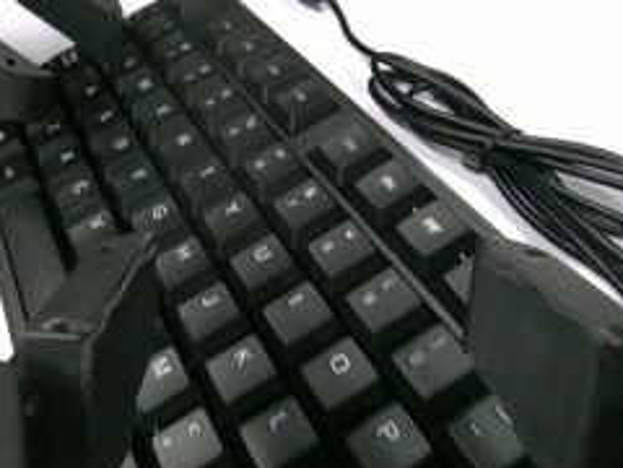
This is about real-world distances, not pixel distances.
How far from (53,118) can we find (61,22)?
3.6 cm

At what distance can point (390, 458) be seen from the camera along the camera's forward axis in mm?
119

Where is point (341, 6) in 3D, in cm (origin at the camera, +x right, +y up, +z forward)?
(1.3, 10.1, 25.2)

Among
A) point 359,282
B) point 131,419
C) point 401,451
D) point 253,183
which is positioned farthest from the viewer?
point 253,183

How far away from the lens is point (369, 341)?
137mm

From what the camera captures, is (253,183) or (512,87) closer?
(253,183)

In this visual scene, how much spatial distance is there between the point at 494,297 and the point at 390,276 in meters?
0.052

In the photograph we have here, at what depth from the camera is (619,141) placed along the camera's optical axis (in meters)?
0.184

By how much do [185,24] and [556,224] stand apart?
0.534 ft

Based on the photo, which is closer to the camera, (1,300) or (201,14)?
(1,300)

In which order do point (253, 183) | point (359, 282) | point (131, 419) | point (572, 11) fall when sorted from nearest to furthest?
point (131, 419) → point (359, 282) → point (253, 183) → point (572, 11)

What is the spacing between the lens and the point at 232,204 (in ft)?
0.544

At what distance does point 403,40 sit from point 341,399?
0.158 m

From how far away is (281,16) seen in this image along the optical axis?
0.840ft

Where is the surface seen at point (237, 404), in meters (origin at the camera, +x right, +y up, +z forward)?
(-0.018, -0.040, 0.132)

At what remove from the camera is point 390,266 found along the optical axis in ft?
0.489

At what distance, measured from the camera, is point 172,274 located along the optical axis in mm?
156

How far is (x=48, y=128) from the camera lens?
0.672ft

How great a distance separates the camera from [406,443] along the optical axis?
120 millimetres

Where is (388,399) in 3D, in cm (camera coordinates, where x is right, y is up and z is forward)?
(1.7, -3.7, 12.8)

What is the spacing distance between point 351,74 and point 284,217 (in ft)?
0.294

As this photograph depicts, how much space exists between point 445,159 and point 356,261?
0.063 m

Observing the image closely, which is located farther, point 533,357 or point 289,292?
point 289,292
